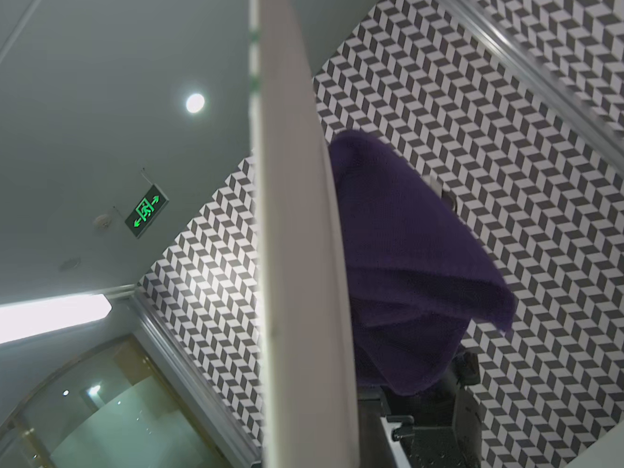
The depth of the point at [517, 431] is 0.647 m.
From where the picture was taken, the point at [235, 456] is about 0.741 m away.
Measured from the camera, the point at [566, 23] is 0.512 m away.
